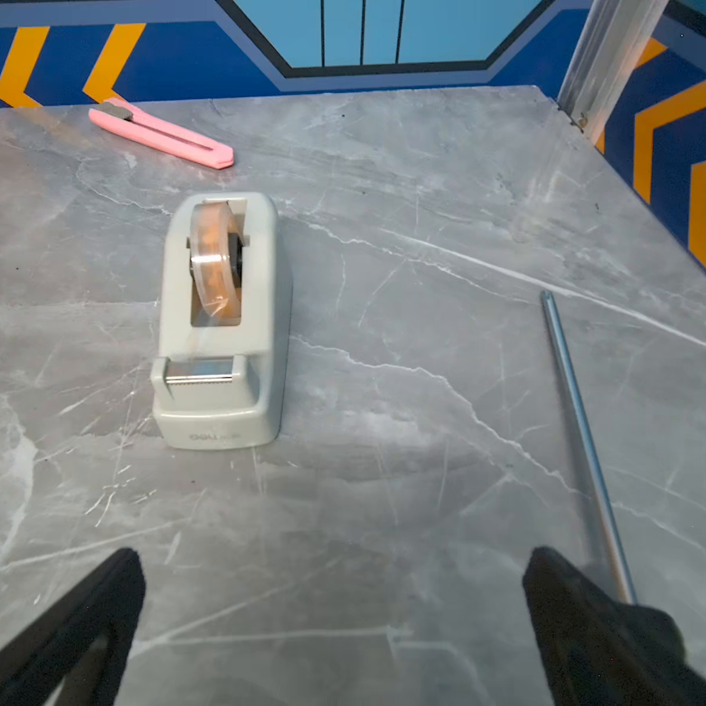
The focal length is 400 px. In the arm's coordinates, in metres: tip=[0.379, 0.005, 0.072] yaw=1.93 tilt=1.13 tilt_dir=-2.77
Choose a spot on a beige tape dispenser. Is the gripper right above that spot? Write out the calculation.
Beige tape dispenser: at (225, 287)
Spot straight below the gripper: (332, 603)
Error right in the image ≈ -0.044 m
Error up in the image ≈ 0.103 m
Image right, in the arm's axes = (cos(yaw), sin(yaw)) = (cos(1.93), sin(1.93)) = (-0.352, 0.936)
Image up, in the arm's axes = (-sin(yaw), cos(yaw)) = (-0.936, -0.352)
Move = error right · image right + error up · image up = -0.044 · (-0.352, 0.936) + 0.103 · (-0.936, -0.352) = (-0.081, -0.077) m
New position = tip + move = (0.379, 0.005) + (-0.081, -0.077) = (0.298, -0.072) m
Length of the move = √((-0.081)² + (-0.077)²) = 0.112 m
Lined up (within 0.02 m)? 0.112 ≥ 0.02, so no
